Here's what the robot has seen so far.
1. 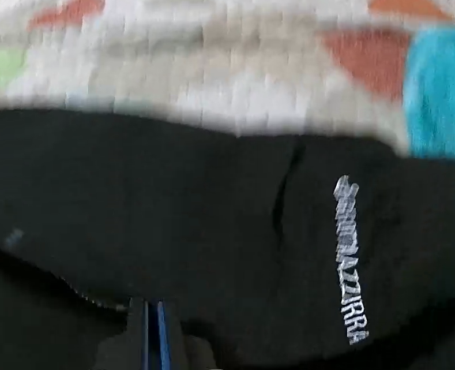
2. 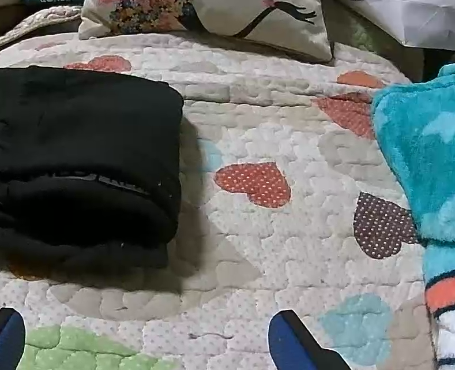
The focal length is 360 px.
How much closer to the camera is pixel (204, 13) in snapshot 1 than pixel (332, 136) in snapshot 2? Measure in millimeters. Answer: 62
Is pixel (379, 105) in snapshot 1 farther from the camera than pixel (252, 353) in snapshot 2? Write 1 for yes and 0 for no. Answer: 1
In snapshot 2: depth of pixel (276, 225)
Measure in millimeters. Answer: 265
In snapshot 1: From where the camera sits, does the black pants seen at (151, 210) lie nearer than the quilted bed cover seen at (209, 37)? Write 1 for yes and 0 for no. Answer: 1
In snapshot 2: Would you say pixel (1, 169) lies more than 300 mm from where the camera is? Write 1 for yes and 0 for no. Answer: 0
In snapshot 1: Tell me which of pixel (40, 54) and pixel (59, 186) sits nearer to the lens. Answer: pixel (59, 186)
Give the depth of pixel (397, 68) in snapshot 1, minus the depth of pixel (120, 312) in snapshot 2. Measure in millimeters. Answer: 68
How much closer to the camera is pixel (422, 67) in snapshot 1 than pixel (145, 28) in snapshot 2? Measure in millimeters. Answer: 273
